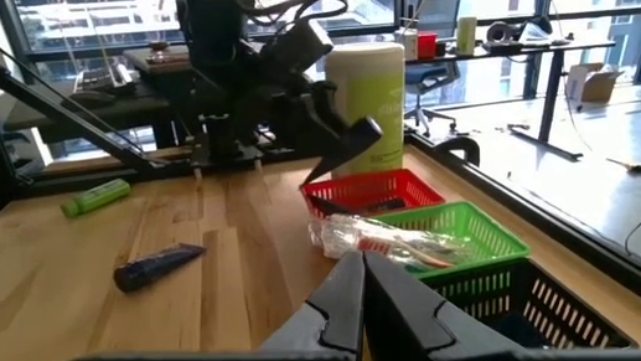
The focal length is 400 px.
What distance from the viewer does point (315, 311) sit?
69 mm

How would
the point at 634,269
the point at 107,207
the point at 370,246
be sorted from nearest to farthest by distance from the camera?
1. the point at 370,246
2. the point at 634,269
3. the point at 107,207

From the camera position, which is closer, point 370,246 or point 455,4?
point 370,246

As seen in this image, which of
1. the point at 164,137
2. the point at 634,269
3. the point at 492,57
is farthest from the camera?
the point at 492,57

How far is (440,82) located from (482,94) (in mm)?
750

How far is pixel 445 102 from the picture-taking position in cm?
375.4

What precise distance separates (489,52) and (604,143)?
135.2 centimetres

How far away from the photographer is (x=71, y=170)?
0.736 metres

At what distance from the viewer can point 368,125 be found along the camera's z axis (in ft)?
1.334

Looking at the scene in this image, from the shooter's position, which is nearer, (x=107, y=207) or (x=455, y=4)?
(x=107, y=207)

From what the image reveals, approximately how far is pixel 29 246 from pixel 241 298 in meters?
0.324

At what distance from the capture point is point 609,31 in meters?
4.021

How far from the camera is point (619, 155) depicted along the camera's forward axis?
9.196 ft

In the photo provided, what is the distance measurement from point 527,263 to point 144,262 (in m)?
0.380

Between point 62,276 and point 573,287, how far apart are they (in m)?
0.548

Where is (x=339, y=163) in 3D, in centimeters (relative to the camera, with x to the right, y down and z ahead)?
(1.9, -1.7, 41.4)

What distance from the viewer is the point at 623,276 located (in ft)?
1.251

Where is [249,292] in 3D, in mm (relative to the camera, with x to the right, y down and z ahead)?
(-73, 116, 413)

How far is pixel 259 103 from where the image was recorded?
0.351 m

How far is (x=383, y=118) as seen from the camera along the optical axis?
1.714 feet

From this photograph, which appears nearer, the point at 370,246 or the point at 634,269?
the point at 370,246

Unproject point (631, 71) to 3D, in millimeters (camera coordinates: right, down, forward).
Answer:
(3345, -1172, 4251)

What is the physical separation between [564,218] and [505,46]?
8.100ft
